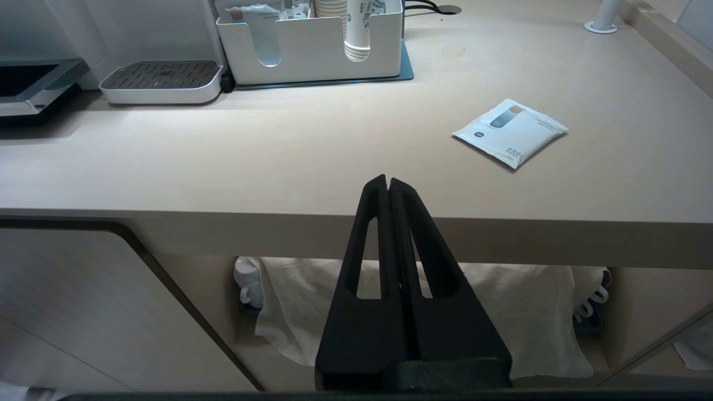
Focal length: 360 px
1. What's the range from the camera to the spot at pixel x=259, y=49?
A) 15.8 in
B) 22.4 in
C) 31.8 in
B)
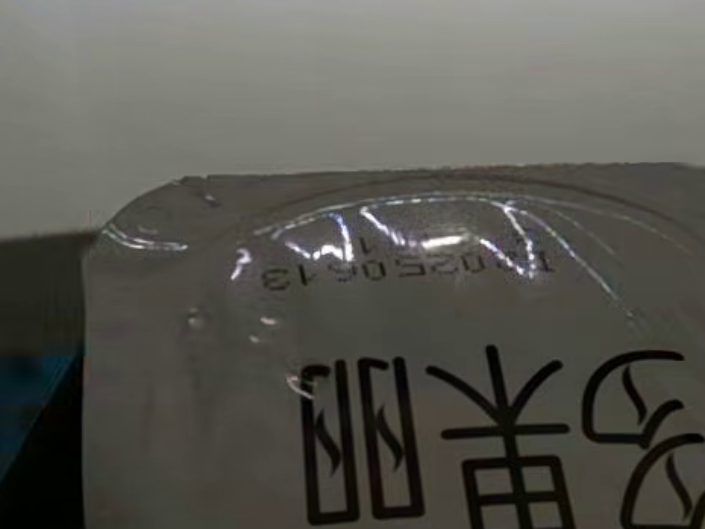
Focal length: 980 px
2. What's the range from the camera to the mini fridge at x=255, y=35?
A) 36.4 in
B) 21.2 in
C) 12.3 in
C)
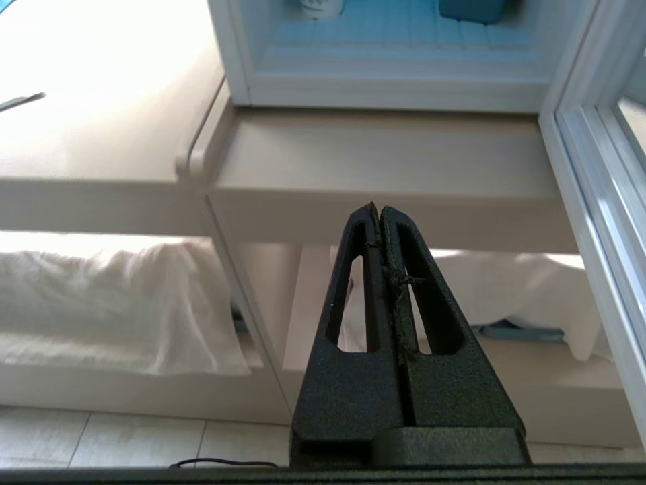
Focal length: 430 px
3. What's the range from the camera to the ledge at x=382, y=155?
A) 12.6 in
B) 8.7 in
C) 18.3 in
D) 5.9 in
C)
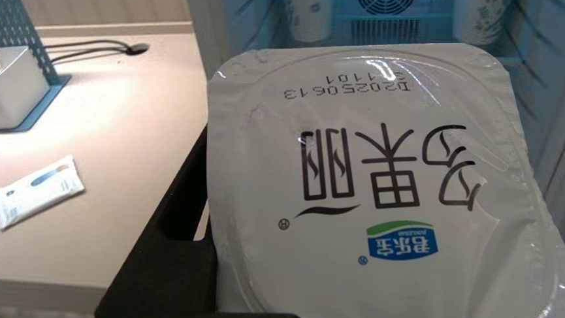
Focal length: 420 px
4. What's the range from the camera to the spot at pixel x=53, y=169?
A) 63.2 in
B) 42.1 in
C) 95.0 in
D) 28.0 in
D)
